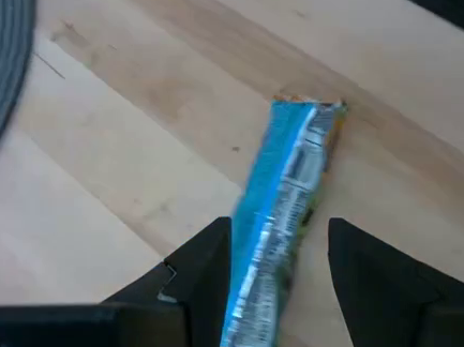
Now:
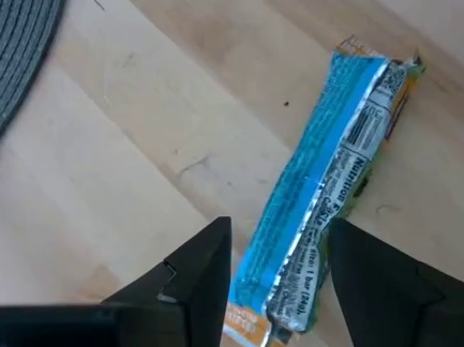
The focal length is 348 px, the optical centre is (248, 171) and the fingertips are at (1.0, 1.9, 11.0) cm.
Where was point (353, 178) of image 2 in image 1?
[298, 209]
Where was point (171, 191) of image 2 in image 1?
[134, 238]
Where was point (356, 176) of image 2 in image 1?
[301, 207]
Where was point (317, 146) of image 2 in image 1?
[264, 183]
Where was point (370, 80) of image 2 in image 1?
[303, 122]
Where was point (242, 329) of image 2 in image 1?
out of view
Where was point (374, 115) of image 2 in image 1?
[310, 151]
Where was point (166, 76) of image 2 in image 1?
[124, 133]
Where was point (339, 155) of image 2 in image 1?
[283, 190]
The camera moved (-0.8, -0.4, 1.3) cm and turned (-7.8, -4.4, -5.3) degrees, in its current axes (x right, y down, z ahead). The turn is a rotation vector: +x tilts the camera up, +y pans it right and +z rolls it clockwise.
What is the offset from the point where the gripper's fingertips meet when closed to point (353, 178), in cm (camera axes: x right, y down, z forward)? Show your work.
Match in image 1: (298, 209)
Lens distortion: small
With the camera's turn undone = (298, 209) rotated by (7.8, 4.4, 5.3) degrees = (324, 167)
Disparity in x = 324 - 353 = -29 px
Pixels from centre = 324 - 248 = 76 px
Depth = (focal length * move right - pixels from centre * move ahead) / disparity = (348 * (-0.8) - 76 * 1.3) / (-29) = (-278.4 - 98.8) / (-29) = -377.2 / (-29) = 13.0 cm
Right of the camera = (x - centre x) * depth / focal length = (353 - 248) * 13.0 / 348 = 3.9 cm
Down from the camera = (y - centre y) * depth / focal length = (178 - 171) * 13.0 / 348 = 0.3 cm
From the fingertips = (right, down, depth) - fingertips = (3.9, 0.3, 13.0) - (1.0, 1.9, 11.0) = (2.9, -1.6, 2.0) cm
Between the fingers? no
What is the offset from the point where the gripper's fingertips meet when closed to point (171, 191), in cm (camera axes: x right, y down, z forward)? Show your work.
Match in image 1: (134, 238)
Lens distortion: small, but the parallax is too slight for a reliable depth
Estimated depth ≈ 15.0 cm
Right of the camera = (x - centre x) * depth / focal length = (171 - 248) * 15.0 / 348 = -3.3 cm
Down from the camera = (y - centre y) * depth / focal length = (191 - 171) * 15.0 / 348 = 0.9 cm
From the fingertips = (right, down, depth) - fingertips = (-3.3, 0.9, 15.0) - (1.0, 1.9, 11.0) = (-4.3, -1.0, 4.0) cm
Between the fingers? no
